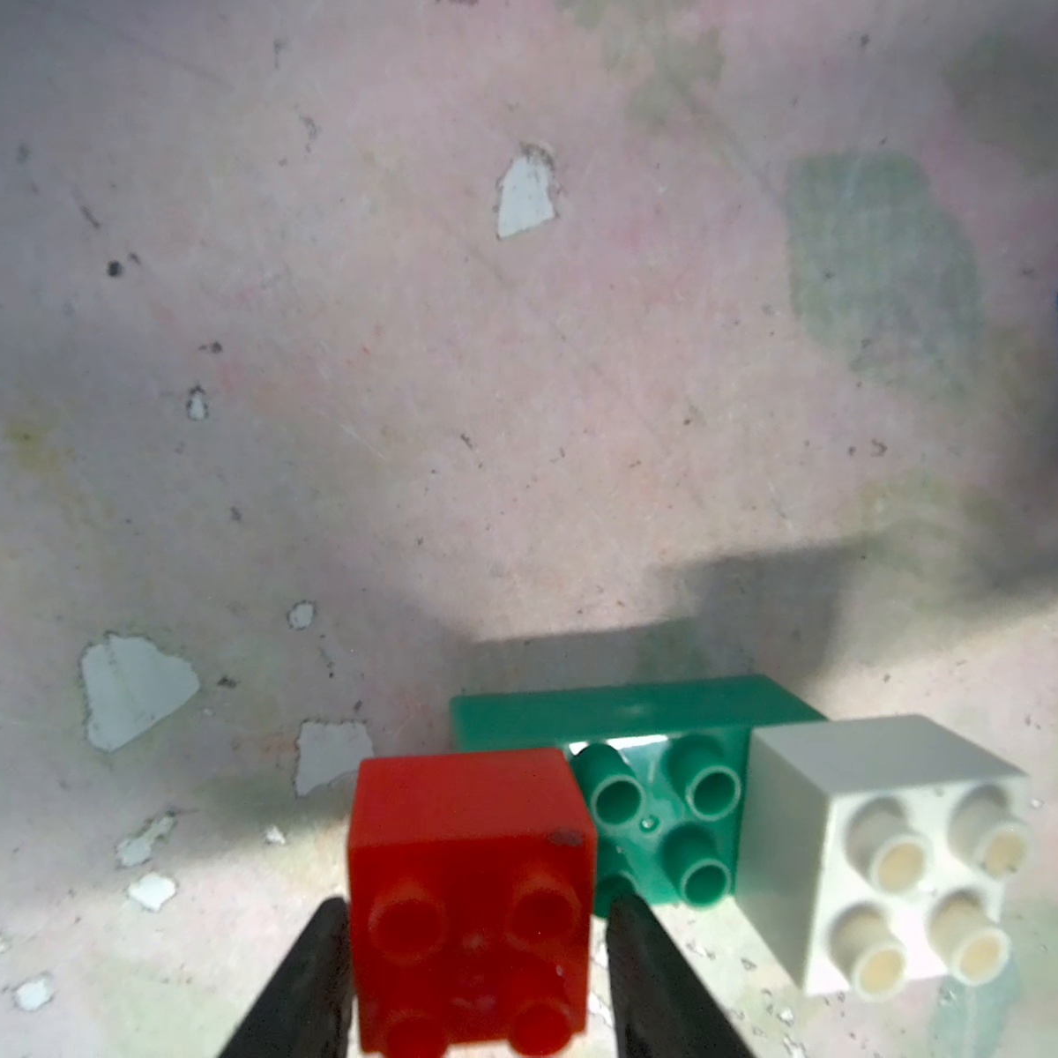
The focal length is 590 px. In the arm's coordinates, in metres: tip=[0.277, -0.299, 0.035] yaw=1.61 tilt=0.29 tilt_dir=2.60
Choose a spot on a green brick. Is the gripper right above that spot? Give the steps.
Green brick: pixel (651, 796)
Going straight down, the gripper lands at: (480, 901)
Gap right in the picture ~ 0.028 m
Gap up in the picture ~ 0.015 m
Picture right, in the arm's axes = (cos(yaw), sin(yaw)) = (cos(1.61), sin(1.61)) = (-0.039, 0.999)
Picture up, in the arm's axes = (-sin(yaw), cos(yaw)) = (-0.999, -0.039)
Move = gap right * picture right + gap up * picture up = 0.028 * (-0.039, 0.999) + 0.015 * (-0.999, -0.039) = (-0.016, 0.027) m
Goal = tip + move = (0.277, -0.299) + (-0.016, 0.027) = (0.261, -0.272) m
Length of the move = sqrt((-0.016)**2 + 0.027**2) = 0.031 m
Lined up (within 0.02 m)? 0.031 >= 0.02, so no
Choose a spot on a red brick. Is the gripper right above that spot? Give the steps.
Red brick: pixel (473, 906)
Going straight down, the gripper lands at: (480, 901)
Gap right in the picture ~ -0.003 m
Gap up in the picture ~ 0.015 m
Picture right, in the arm's axes = (cos(yaw), sin(yaw)) = (cos(1.61), sin(1.61)) = (-0.039, 0.999)
Picture up, in the arm's axes = (-sin(yaw), cos(yaw)) = (-0.999, -0.039)
Move = gap right * picture right + gap up * picture up = -0.003 * (-0.039, 0.999) + 0.015 * (-0.999, -0.039) = (-0.015, -0.004) m
Goal = tip + move = (0.277, -0.299) + (-0.015, -0.004) = (0.262, -0.303) m
Length of the move = sqrt((-0.015)**2 + (-0.004)**2) = 0.016 m
Lined up (within 0.02 m)? 0.016 < 0.02, so yes
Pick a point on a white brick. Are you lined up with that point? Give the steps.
White brick: pixel (889, 852)
Going straight down, the gripper lands at: (480, 901)
Gap right in the picture ~ 0.053 m
Gap up in the picture ~ 0.017 m
Picture right, in the arm's axes = (cos(yaw), sin(yaw)) = (cos(1.61), sin(1.61)) = (-0.039, 0.999)
Picture up, in the arm's axes = (-sin(yaw), cos(yaw)) = (-0.999, -0.039)
Move = gap right * picture right + gap up * picture up = 0.053 * (-0.039, 0.999) + 0.017 * (-0.999, -0.039) = (-0.019, 0.052) m
Goal = tip + move = (0.277, -0.299) + (-0.019, 0.052) = (0.258, -0.247) m
Length of the move = sqrt((-0.019)**2 + 0.052**2) = 0.055 m
Lined up (within 0.02 m)? 0.055 >= 0.02, so no
